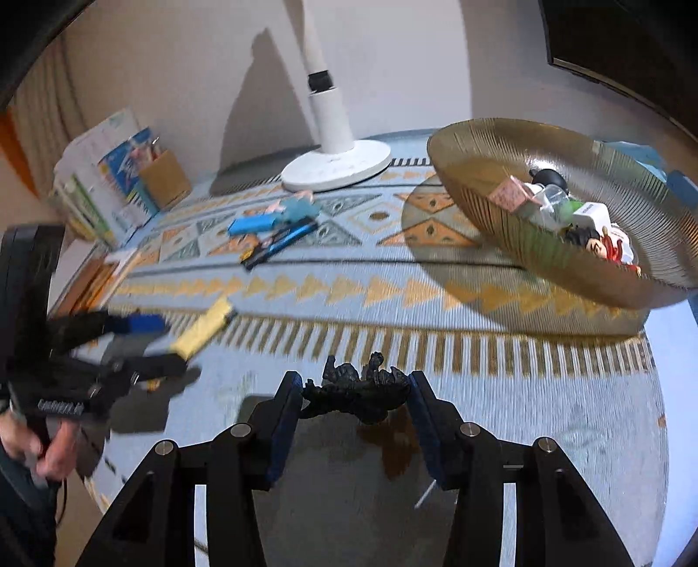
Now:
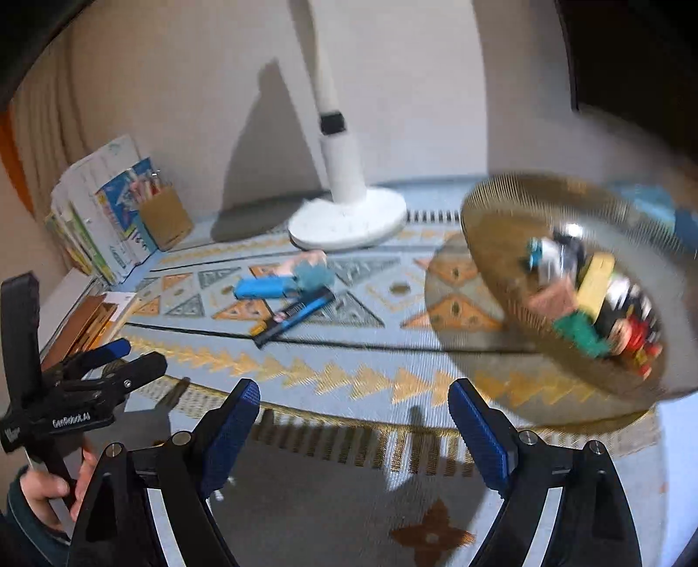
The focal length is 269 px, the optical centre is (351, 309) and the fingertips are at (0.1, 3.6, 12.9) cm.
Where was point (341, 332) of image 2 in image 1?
[322, 252]
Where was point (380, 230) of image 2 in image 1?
[364, 172]
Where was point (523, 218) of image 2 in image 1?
[498, 157]
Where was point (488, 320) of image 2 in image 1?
[462, 239]
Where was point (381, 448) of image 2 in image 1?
[352, 343]
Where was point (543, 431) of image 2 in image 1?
[518, 337]
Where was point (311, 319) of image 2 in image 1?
[296, 244]
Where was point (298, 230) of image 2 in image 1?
[288, 176]
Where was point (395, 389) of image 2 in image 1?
[367, 294]
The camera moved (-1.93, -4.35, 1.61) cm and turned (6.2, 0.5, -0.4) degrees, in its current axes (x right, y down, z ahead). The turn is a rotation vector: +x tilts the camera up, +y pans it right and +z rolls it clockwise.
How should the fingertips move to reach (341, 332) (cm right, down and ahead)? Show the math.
Same point in image 1: (322, 252)
Lens distortion: small
With the camera's turn undone = (322, 252) rotated by (-6.2, -0.5, 0.4) degrees = (320, 282)
Shift in y = 282 - 332 = -50 px
Pixels from centre = 282 - 309 = -27 px
Depth = (focal length · move down - pixels from centre · move ahead) / shift = (269 · (-4.35) - (-27) · 1.61) / (-50) = (-1170.15 - (-43.47)) / (-50) = -1126.68 / (-50) = 22.5 cm
Right of the camera = (x - centre x) · depth / focal length = (341 - 351) · 22.5 / 269 = -0.8 cm
Down from the camera = (y - centre y) · depth / focal length = (332 - 309) · 22.5 / 269 = 1.9 cm
Offset = (right, down, depth) - fingertips = (-0.8, 1.9, 22.5) - (0.1, 3.6, 12.9) = (-0.9, -1.7, 9.6) cm
Between the fingers? no
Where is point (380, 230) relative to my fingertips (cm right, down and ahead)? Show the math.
Same point in image 1: (364, 172)
Lens distortion: too large to triangulate
Estimated depth ≈ 28.9 cm
Right of the camera ≈ 3.1 cm
Down from the camera ≈ -8.7 cm
Offset = (right, down, depth) - fingertips = (3.1, -8.7, 28.9) - (0.1, 3.6, 12.9) = (3.0, -12.3, 16.0) cm
Between the fingers? no
